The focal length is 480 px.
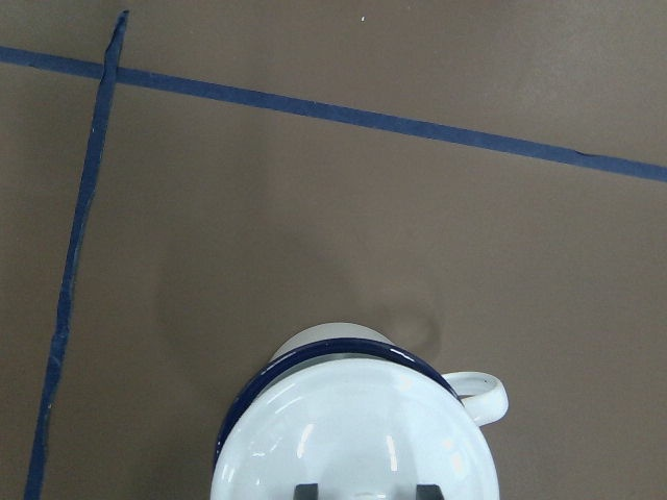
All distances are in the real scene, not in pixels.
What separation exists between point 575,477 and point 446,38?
287 millimetres

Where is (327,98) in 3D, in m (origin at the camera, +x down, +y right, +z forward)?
(-0.095, -0.004, 0.299)

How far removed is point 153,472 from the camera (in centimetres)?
29.6

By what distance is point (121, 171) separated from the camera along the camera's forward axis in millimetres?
296

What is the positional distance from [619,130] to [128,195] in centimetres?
30.8

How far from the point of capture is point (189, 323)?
0.298 metres

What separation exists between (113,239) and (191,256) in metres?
0.049

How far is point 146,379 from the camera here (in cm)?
29.7

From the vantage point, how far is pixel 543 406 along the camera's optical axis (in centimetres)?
30.3

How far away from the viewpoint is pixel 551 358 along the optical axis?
0.995 ft

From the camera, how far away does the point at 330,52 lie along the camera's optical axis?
0.299m

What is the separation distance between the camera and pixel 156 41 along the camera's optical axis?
11.66 inches

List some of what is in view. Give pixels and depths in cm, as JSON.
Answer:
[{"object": "lid", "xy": [355, 438], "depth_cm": 16.3}]

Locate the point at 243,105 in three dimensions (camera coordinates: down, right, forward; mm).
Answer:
(-90, -56, 298)

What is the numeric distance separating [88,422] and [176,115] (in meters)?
0.196
